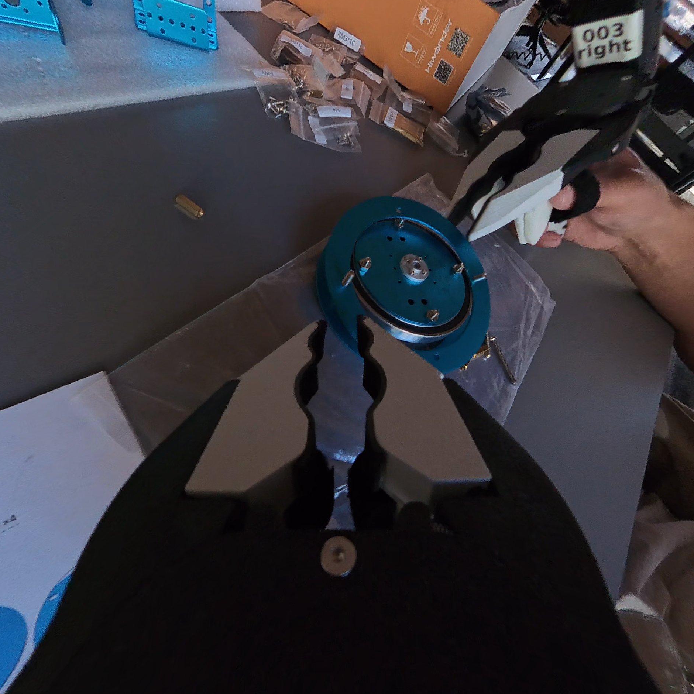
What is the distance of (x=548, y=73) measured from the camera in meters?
3.151

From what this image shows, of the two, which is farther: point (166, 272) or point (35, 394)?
point (166, 272)

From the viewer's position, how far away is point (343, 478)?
0.150m

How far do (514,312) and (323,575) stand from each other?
25.7cm

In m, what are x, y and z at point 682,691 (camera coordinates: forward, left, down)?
(0.241, -0.272, 0.279)

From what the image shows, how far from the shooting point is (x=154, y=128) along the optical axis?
19.9 cm

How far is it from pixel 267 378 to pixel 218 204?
15.2cm

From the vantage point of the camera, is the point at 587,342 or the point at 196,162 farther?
the point at 587,342

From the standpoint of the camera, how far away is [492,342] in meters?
0.227

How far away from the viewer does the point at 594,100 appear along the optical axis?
0.671ft

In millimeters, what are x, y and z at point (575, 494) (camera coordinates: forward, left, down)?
(196, -150, 97)

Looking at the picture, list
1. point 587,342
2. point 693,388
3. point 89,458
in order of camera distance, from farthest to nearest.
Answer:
point 693,388, point 587,342, point 89,458

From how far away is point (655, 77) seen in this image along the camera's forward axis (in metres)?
1.443

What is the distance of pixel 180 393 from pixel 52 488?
2.12 inches

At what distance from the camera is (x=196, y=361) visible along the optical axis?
0.486 ft

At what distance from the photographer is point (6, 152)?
0.519 feet

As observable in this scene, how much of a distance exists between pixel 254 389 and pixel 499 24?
44.3 centimetres

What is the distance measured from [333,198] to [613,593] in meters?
0.315

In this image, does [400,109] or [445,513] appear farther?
[400,109]

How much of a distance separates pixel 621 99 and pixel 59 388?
354mm

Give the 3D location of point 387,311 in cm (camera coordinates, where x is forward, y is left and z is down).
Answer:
(16.8, -2.3, -2.0)

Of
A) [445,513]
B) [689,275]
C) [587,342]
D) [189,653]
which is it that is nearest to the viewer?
[189,653]

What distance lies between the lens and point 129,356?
0.139m
